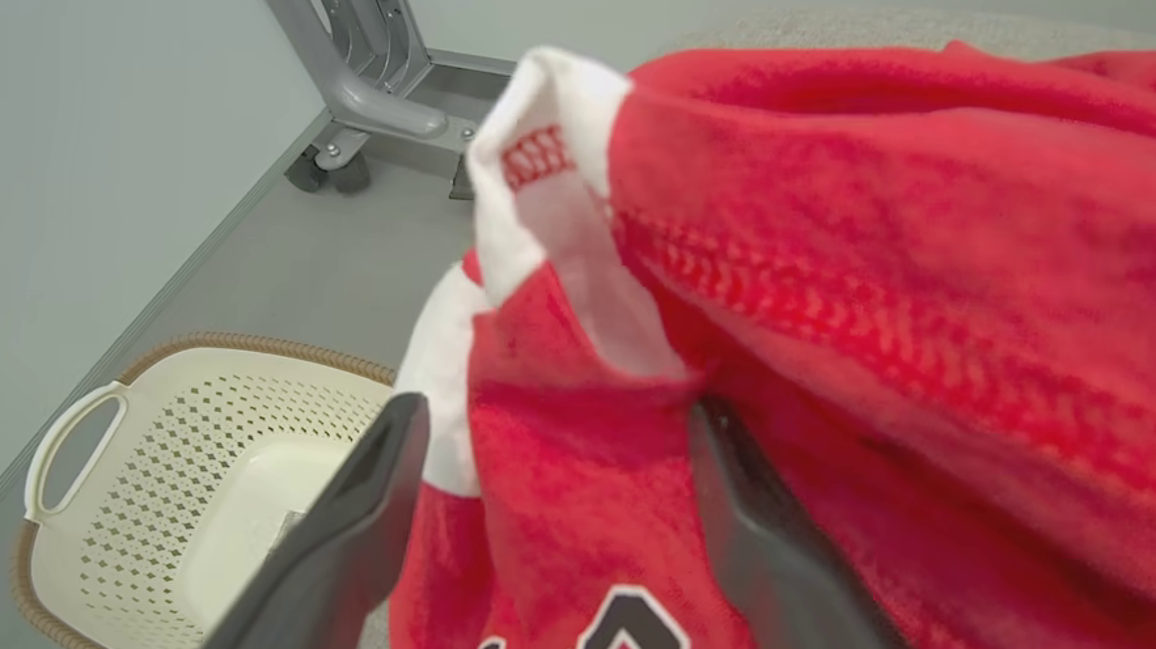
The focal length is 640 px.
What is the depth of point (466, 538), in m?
0.117
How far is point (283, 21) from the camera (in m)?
0.657
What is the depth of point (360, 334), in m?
0.696
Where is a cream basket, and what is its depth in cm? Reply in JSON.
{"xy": [144, 492], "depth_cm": 54.5}
